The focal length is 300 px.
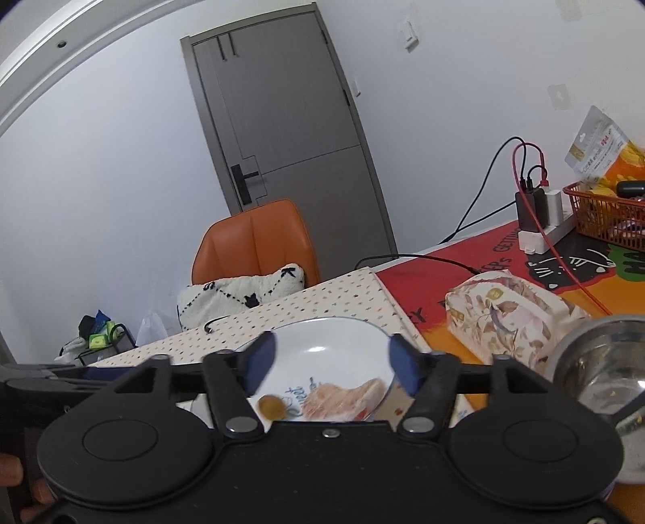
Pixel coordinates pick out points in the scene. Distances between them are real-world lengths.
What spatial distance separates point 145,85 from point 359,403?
207.5 centimetres

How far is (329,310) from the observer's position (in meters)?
0.465

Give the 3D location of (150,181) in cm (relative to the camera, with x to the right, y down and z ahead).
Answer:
(-110.2, -51.2, 154.6)

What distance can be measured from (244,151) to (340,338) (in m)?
1.570

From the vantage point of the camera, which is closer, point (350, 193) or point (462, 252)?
point (462, 252)

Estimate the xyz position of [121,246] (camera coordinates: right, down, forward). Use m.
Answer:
(-1.354, -0.126, 1.594)

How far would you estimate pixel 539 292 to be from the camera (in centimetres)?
20.8

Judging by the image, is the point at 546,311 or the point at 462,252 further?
the point at 462,252

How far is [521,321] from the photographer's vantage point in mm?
196

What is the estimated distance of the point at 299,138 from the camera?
165.7 cm

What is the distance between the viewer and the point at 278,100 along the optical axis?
1572 millimetres

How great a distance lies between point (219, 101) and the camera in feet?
4.927

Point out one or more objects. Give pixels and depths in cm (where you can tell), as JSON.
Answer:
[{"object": "orange basket", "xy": [605, 218]}, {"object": "floral tissue box", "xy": [508, 310], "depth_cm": 21.1}, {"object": "round fruit", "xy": [271, 406], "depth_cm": 25.6}, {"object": "clear glass vessel", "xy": [601, 359]}]

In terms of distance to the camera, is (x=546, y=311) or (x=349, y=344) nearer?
(x=546, y=311)

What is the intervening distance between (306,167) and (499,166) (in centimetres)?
119.1

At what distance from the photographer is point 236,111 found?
1541mm

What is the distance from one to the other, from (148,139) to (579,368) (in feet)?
6.694

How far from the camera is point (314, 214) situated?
1789 mm
